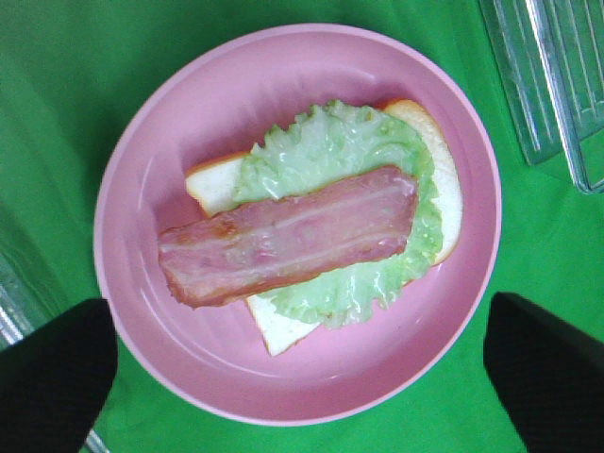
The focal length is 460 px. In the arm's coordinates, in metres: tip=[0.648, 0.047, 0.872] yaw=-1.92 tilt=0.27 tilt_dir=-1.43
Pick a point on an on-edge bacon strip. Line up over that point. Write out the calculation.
On-edge bacon strip: at (257, 247)
Where the gripper would land: (243, 221)
Offset right in the image ≈ 0.006 m
Offset up in the image ≈ -0.014 m
Image right, in the arm's axes = (cos(yaw), sin(yaw)) = (cos(-1.92), sin(-1.92)) = (-0.342, -0.940)
Image up, in the arm's axes = (-sin(yaw), cos(yaw)) = (0.940, -0.342)
Move = offset right * image right + offset up * image up = 0.006 * (-0.342, -0.940) + (-0.014) * (0.940, -0.342) = (-0.015, -0.001) m
Target = tip + move = (0.648, 0.047) + (-0.015, -0.001) = (0.633, 0.046) m
Distance to move = sqrt((-0.015)^2 + (-0.001)^2) = 0.015 m
Lined up before the move (within 0.02 m)? 0.015 < 0.02, so yes
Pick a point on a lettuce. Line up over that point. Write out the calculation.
Lettuce: at (336, 141)
Where the gripper would land: (243, 221)
Offset right in the image ≈ 0.046 m
Offset up in the image ≈ 0.037 m
Image right, in the arm's axes = (cos(yaw), sin(yaw)) = (cos(-1.92), sin(-1.92)) = (-0.342, -0.940)
Image up, in the arm's axes = (-sin(yaw), cos(yaw)) = (0.940, -0.342)
Move = offset right * image right + offset up * image up = 0.046 * (-0.342, -0.940) + 0.037 * (0.940, -0.342) = (0.019, -0.056) m
Target = tip + move = (0.648, 0.047) + (0.019, -0.056) = (0.667, -0.009) m
Distance to move = sqrt(0.019^2 + (-0.056)^2) = 0.059 m
Lined up before the move (within 0.02 m)? 0.059 >= 0.02, so no
